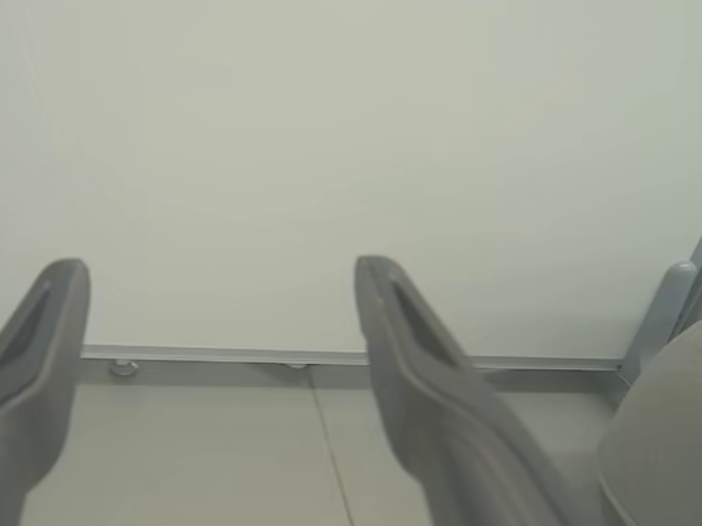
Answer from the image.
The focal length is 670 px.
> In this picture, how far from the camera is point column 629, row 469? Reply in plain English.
0.687 m from the camera.
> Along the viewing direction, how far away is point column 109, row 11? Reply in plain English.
Somewhere near 0.577 m.
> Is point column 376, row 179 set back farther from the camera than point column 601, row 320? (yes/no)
no
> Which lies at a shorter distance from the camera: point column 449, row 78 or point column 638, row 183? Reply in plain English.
Closer: point column 449, row 78
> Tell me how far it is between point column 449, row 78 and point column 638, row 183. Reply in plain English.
Close to 0.296 m.
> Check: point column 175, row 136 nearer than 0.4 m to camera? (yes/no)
no
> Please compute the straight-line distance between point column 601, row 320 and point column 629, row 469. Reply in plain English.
Approximately 0.317 m.
